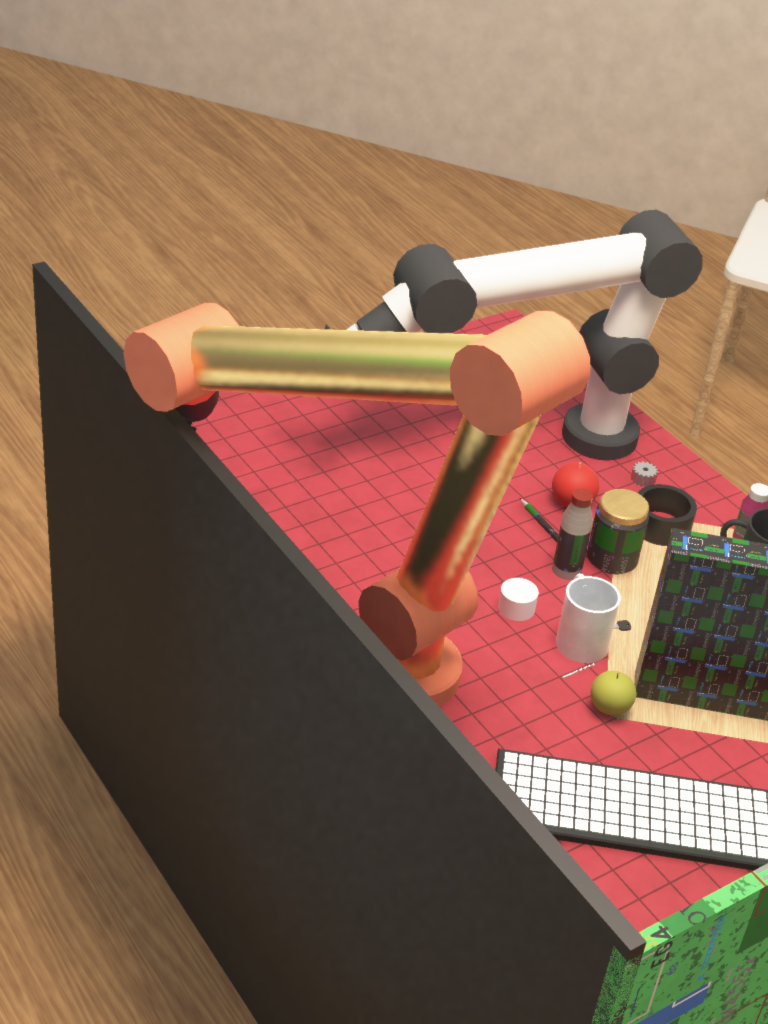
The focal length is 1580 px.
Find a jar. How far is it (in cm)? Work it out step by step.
Pixel: (618, 531)
Edges: (608, 572), (628, 490)
Size in the image = √((628 − 608)² + (572 − 490)²) = 84 px
Actual size ≈ 12.6 cm
Depth = focal length × actual size ÷ size in the image = 1580 × 12.6 ÷ 84 = 237.0 cm
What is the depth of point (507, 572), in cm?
236.4
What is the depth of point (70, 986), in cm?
248.0
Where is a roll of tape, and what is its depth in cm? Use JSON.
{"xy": [669, 505], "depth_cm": 250.0}
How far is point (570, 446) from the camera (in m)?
2.623
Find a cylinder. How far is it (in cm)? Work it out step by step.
Pixel: (518, 599)
Edges: (514, 619), (522, 579)
Size in the image = √((522 − 514)² + (619 − 579)²) = 41 px
Actual size ≈ 6.1 cm
Depth = focal length × actual size ÷ size in the image = 1580 × 6.1 ÷ 41 = 235.1 cm
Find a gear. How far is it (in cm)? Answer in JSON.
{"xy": [644, 474], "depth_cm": 255.2}
